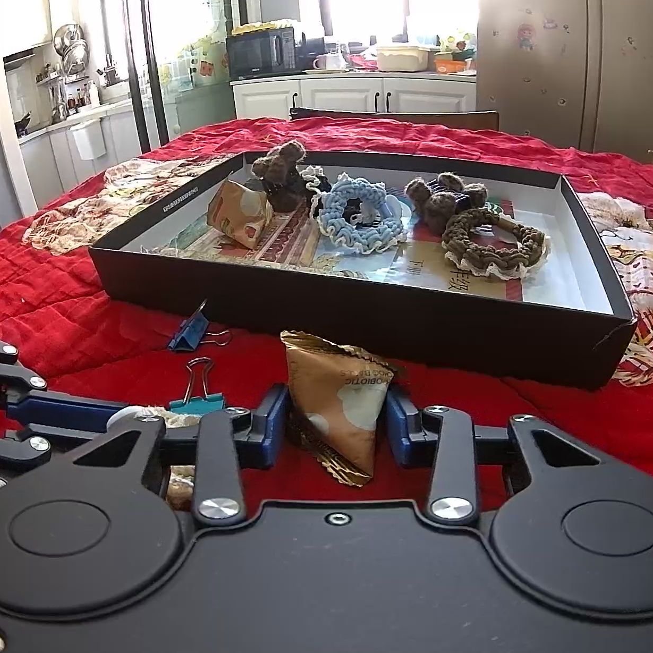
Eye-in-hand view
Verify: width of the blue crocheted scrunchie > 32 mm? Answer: Yep
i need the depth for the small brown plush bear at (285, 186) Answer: 316 mm
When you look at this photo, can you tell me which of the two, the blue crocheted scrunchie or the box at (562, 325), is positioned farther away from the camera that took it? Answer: The blue crocheted scrunchie
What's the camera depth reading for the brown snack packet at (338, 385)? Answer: 128 mm
